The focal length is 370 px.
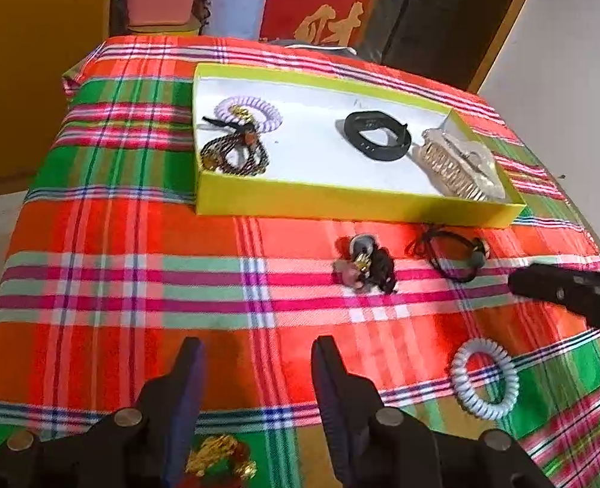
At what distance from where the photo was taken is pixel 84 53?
567 millimetres

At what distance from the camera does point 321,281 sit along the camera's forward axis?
213 mm

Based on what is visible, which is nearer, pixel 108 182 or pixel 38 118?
pixel 108 182

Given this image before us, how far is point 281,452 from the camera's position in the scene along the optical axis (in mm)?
147

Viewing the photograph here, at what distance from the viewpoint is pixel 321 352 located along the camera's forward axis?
109mm

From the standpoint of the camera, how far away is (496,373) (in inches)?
8.18

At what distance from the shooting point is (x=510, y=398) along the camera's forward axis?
19.0 centimetres

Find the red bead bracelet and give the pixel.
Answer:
[219,482]

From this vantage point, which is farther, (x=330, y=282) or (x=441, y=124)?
(x=441, y=124)

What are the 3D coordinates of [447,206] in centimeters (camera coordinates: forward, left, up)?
(26.1, -11.1, 2.8)

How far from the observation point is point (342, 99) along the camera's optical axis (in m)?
0.34

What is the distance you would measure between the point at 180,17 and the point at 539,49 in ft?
5.88

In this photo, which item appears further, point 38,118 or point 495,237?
point 38,118

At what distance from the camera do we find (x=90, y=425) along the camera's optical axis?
126 millimetres

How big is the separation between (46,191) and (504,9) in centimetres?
140.4

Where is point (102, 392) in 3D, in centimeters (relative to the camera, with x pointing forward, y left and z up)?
(13.7, 8.6, -6.7)

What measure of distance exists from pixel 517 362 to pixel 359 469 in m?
0.20

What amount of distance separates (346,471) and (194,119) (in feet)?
0.72
